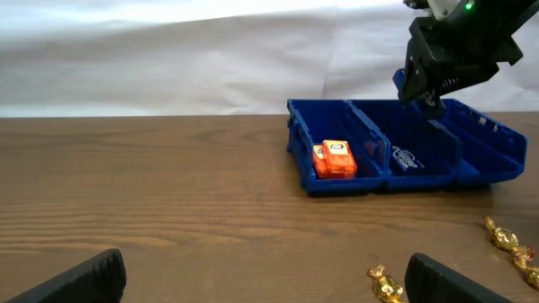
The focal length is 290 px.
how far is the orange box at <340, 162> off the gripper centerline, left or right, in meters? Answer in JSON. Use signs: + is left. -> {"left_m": -0.089}
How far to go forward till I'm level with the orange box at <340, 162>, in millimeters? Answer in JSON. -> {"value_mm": 280}
